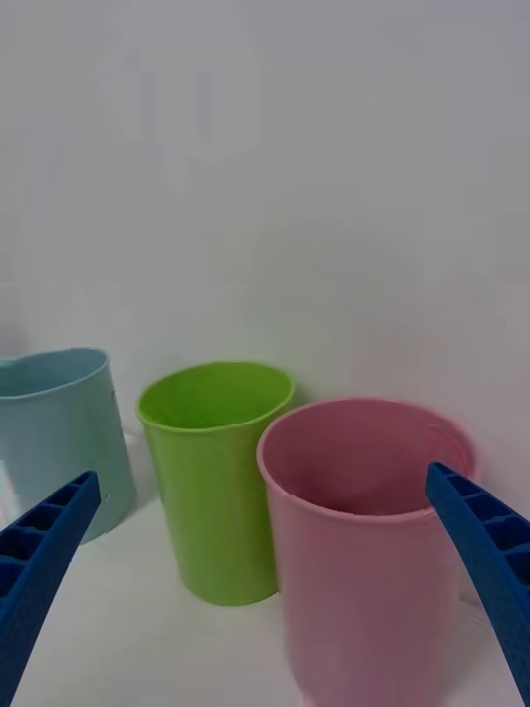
How far away does the light blue bin at (x=55, y=432) sit from the point where this was shot, in centimeters? Just the number. 51.1
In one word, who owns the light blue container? Unknown
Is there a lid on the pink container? No, the pink container is open at the top.
Give me the range from the camera to the lime green bin at (x=215, y=497). Give it in centimeters. Just the number. 40.8
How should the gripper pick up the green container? Grip it gently by the rim or sides and keep it upright so it doesn't tip over.
